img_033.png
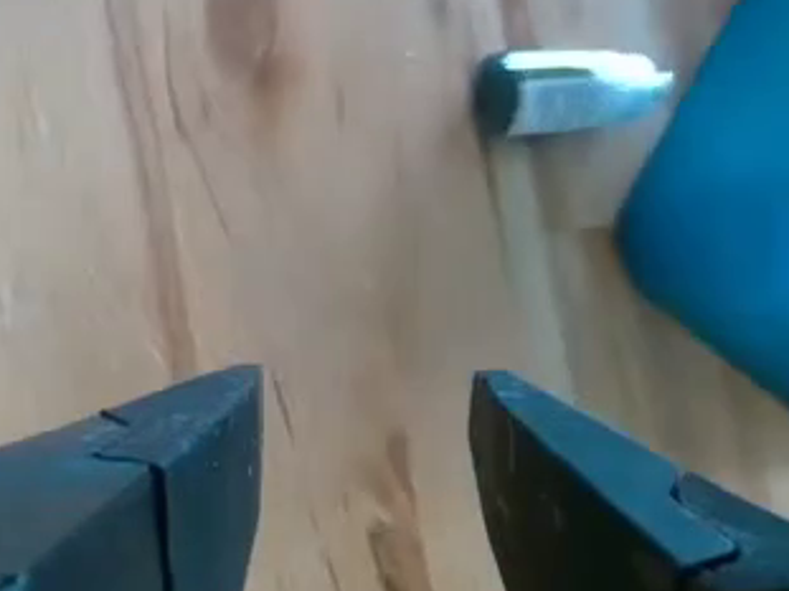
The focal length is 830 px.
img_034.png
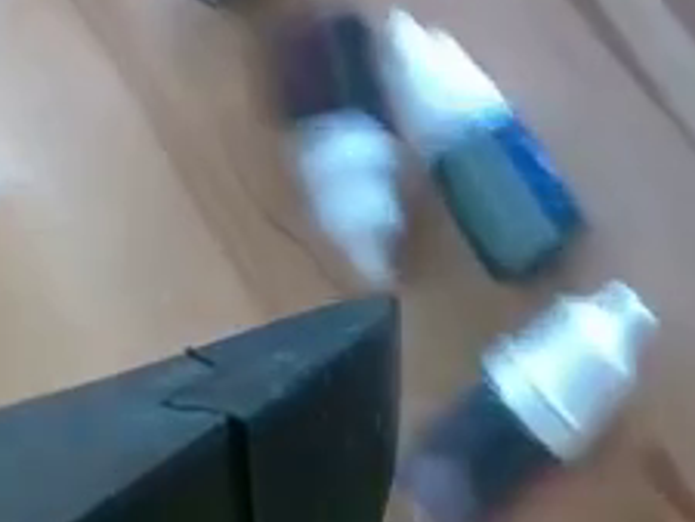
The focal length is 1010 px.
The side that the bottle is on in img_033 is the right.
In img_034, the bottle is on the right.
